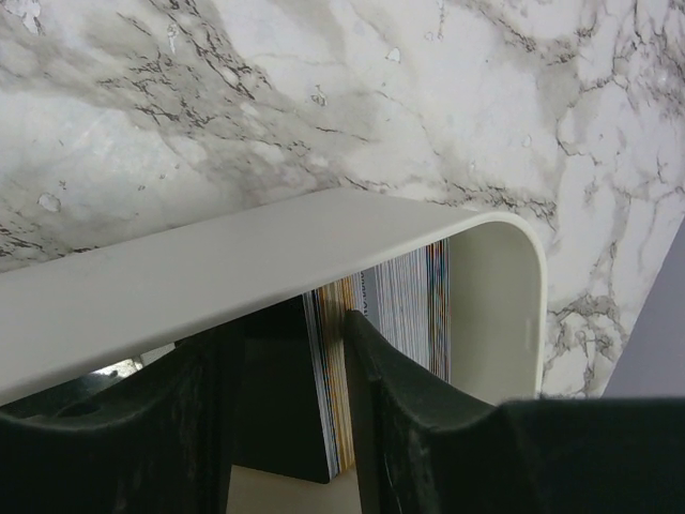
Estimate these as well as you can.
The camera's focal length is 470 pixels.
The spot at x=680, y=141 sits 14 in from the camera.
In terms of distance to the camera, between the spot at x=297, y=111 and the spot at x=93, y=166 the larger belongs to the spot at x=297, y=111.
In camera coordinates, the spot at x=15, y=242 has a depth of 5 in.
